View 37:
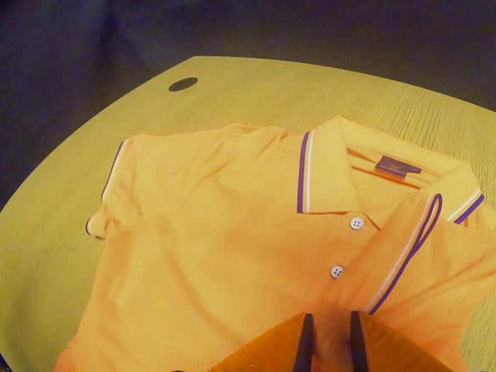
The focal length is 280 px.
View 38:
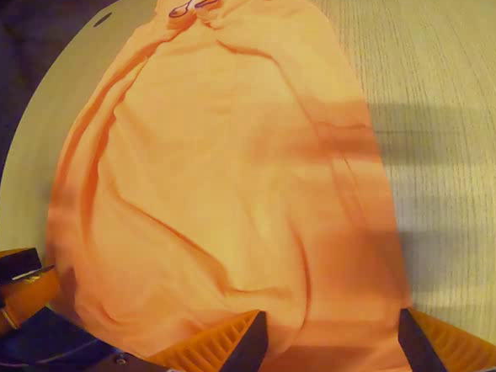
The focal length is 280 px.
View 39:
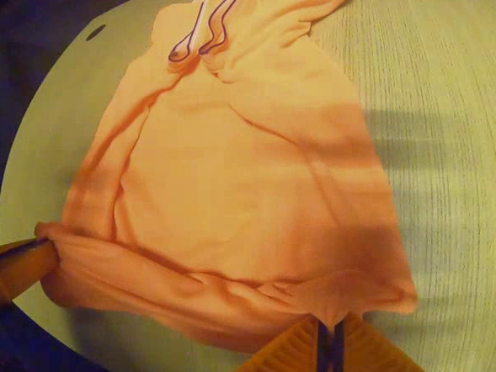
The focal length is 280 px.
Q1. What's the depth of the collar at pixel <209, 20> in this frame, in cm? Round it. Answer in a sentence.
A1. The collar at pixel <209, 20> lies at roughly 24 cm from the camera.

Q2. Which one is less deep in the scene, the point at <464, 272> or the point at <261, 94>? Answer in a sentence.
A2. Of the two, the point at <464, 272> and the point at <261, 94>, the one nearest the camera is the point at <464, 272>.

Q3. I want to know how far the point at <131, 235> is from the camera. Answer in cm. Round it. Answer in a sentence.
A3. The point at <131, 235> has a depth from the camera of 20 cm.

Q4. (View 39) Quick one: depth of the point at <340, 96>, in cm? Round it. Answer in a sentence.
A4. The image puts the point at <340, 96> at a depth of 18 cm.

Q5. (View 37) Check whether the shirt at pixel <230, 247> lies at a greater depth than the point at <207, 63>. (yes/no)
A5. no

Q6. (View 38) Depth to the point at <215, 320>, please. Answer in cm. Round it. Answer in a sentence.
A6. The distance between the camera and the point at <215, 320> comes out to 15 cm.

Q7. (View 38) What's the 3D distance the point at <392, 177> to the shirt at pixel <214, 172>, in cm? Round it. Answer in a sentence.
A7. Measured in 3D, the distance from the point at <392, 177> to the shirt at pixel <214, 172> is 11 cm.

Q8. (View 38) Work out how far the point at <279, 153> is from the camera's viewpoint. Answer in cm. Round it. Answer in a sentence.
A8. The depth at the point at <279, 153> is 16 cm.

